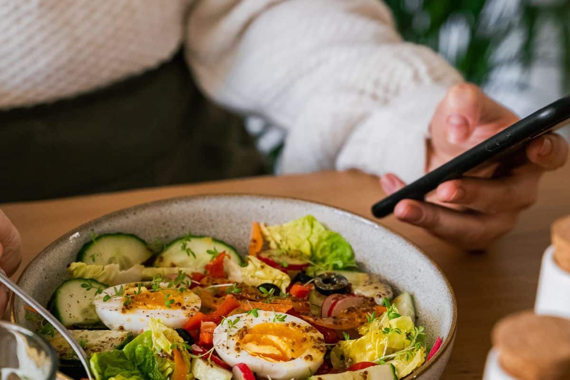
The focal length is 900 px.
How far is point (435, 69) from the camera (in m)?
0.702
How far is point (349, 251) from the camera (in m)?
0.513
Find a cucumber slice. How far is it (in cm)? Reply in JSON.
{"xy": [194, 252], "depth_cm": 51.1}
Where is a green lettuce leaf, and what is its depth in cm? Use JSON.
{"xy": [122, 276], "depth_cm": 48.8}
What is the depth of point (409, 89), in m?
0.688
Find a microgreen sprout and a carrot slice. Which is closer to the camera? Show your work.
Microgreen sprout: pixel (409, 348), depth: about 43.5 cm
Carrot slice: pixel (255, 239), depth: about 52.4 cm
Comparison: 43.5 < 52.4
Closer: microgreen sprout
